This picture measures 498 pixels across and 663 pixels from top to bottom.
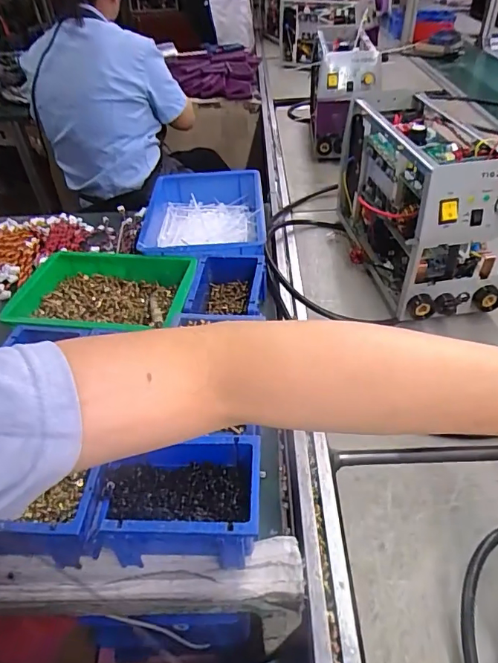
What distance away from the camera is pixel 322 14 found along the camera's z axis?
171.1 cm

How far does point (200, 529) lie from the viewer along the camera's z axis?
39.0 centimetres

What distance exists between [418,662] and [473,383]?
31.2 centimetres

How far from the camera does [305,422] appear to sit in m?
0.27

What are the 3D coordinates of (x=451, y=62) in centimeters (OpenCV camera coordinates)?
(82.0, -108.7, 184.8)

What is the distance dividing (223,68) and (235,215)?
3.807ft

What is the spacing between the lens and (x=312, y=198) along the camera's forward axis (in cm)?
102.3

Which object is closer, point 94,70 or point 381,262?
point 381,262

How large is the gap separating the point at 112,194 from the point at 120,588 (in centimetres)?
114.2

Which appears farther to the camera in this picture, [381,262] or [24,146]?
[24,146]

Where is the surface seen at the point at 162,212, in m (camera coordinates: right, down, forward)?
(-0.179, -0.246, 0.951)

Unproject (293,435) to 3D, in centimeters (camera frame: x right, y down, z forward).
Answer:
(5.4, 12.4, 55.1)

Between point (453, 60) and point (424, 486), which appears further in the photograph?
point (453, 60)

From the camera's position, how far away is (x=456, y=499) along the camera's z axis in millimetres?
498

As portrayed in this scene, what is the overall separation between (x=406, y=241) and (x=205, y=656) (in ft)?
2.21

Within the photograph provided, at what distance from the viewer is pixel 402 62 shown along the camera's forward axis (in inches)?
75.74

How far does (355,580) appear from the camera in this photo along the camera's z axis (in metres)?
0.45

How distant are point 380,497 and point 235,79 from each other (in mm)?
1629

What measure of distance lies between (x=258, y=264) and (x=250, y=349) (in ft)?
1.49

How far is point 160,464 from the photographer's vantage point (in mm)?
482

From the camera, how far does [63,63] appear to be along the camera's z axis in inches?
48.21

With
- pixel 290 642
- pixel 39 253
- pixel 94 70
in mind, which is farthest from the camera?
pixel 94 70

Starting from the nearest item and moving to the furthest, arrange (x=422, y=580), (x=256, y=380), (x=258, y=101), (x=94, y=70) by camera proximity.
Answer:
(x=256, y=380) → (x=422, y=580) → (x=94, y=70) → (x=258, y=101)
